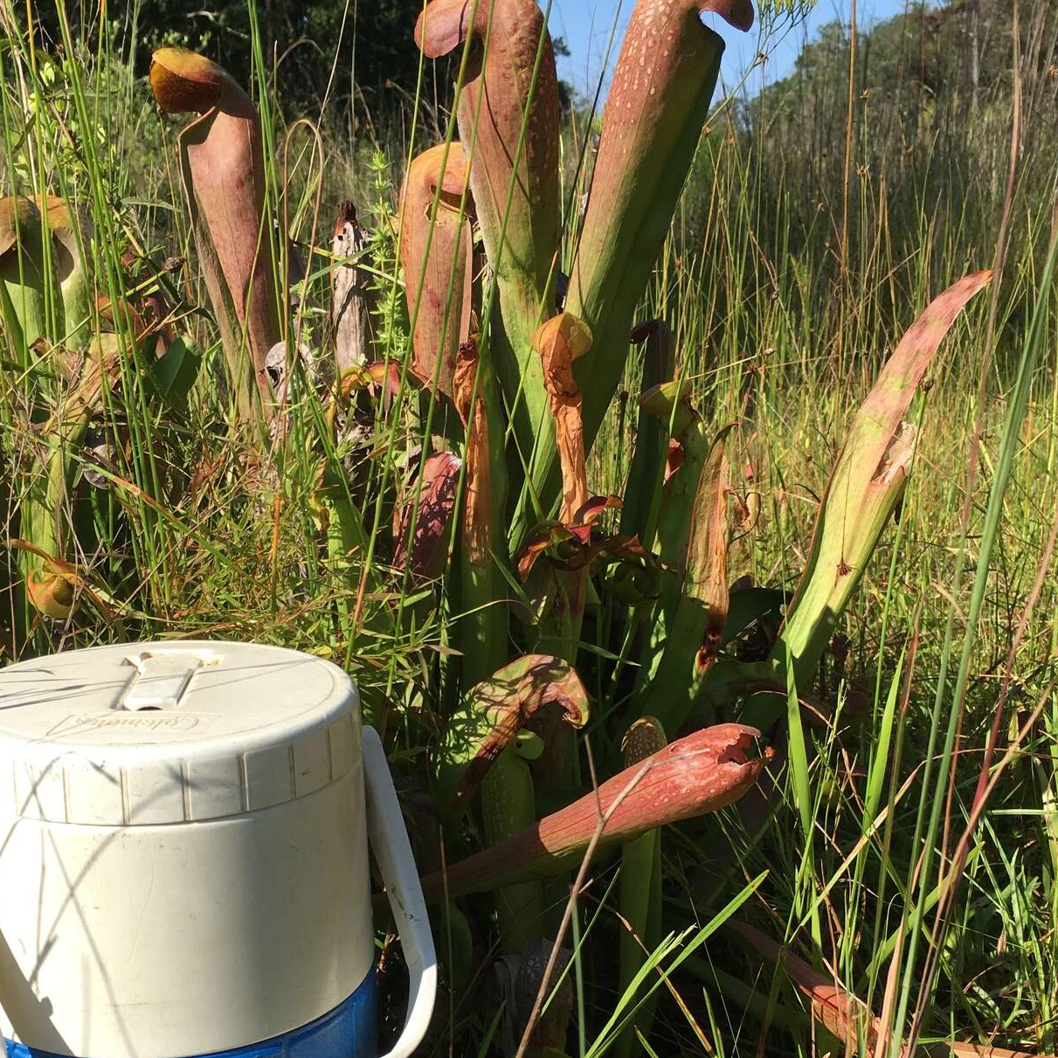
The distance from the camera to the white plastic lid near <152, 735> is 23.8 in.
The distance from the camera to the pitcher plant cluster is 31.5 in.
The distance from the camera to the water cooler jug is 24.5 in.
The distance from the camera to the spot at pixel <521, 936> is 31.2 in.
The distance from the camera to the spot at pixel <628, 194> is 30.8 in.
The distance from the camera to the spot at pixel <214, 980> is 24.5 in.
